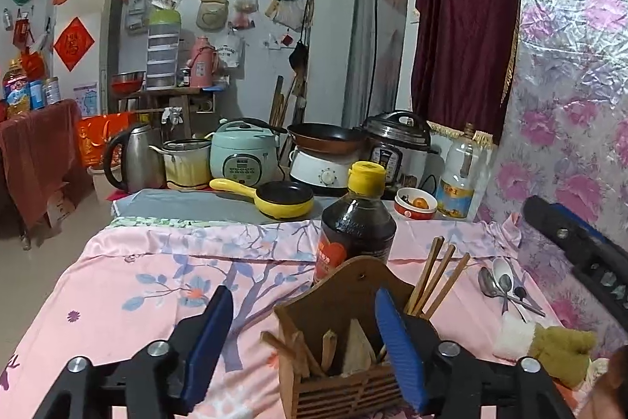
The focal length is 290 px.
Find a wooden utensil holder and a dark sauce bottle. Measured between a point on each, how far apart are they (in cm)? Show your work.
Wooden utensil holder: pixel (342, 389), depth ≈ 24.2 cm
Dark sauce bottle: pixel (358, 226), depth ≈ 26.5 cm
Offset across the image ≈ 15.4 cm
Depth offset = 26.5 − 24.2 = 2.3 cm
Straight-line distance = √(offset across the image² + depth offset²) = √(15.4² + 2.3²) = 15.6 cm
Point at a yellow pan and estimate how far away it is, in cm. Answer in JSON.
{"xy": [283, 200], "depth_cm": 71.6}
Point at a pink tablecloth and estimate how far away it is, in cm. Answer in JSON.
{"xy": [123, 322], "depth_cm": 36.3}
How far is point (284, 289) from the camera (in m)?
0.481
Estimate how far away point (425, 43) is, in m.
0.898
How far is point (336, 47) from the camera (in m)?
1.962
